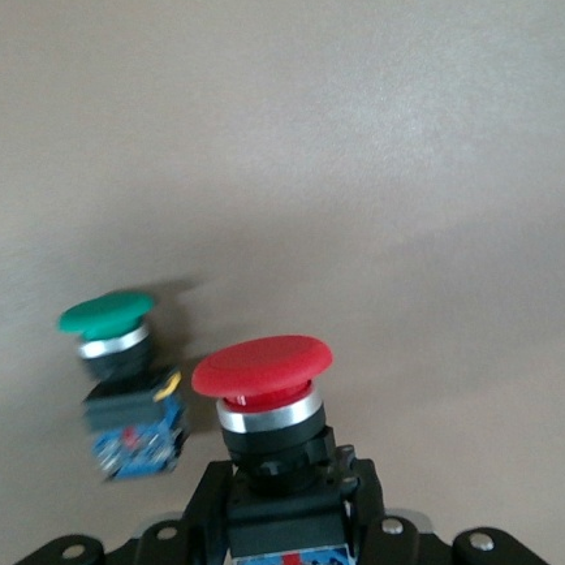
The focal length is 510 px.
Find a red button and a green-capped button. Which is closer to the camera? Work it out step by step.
Red button: at (261, 375), depth ~ 13.6 cm
Green-capped button: at (107, 316), depth ~ 21.0 cm
Depths: 13.6 < 21.0
Answer: red button
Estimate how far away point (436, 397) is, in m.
0.26
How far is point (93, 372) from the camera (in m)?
0.22
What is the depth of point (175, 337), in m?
0.24
